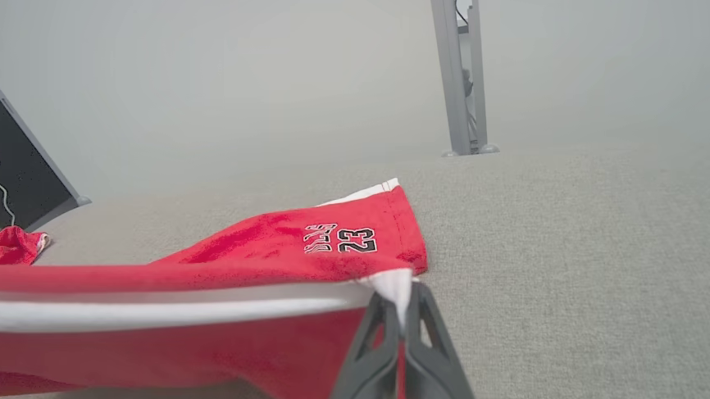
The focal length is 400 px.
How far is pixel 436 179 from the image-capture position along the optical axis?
43.5 centimetres

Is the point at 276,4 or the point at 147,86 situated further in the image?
the point at 147,86

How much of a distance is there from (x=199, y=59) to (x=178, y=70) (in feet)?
0.185

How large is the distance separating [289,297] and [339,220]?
249 mm

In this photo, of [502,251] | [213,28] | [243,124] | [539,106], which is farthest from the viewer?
[243,124]

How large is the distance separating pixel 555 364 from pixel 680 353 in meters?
0.067

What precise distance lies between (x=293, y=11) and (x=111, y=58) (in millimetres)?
405

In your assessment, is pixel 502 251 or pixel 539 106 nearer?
pixel 502 251

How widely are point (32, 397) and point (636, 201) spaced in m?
0.499

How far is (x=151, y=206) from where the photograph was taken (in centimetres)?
57.8

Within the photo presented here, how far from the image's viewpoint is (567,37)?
63.7cm

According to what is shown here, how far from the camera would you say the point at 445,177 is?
1.426 ft

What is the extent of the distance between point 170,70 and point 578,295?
2.792 feet

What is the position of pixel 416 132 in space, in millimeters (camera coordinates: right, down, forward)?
(115, -125, 784)

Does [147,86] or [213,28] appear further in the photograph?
[147,86]

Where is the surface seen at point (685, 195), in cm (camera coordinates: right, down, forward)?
(26.7, -0.5, 30.4)

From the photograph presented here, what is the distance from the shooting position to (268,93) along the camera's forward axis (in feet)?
2.720

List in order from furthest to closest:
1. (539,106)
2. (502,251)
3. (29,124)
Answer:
1. (29,124)
2. (539,106)
3. (502,251)

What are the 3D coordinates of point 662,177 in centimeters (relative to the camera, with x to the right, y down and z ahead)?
(26.8, -2.1, 33.4)

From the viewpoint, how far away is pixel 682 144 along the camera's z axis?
0.382m

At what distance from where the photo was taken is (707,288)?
0.725 ft

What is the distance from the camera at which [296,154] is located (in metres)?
0.883

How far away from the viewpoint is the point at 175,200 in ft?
1.867
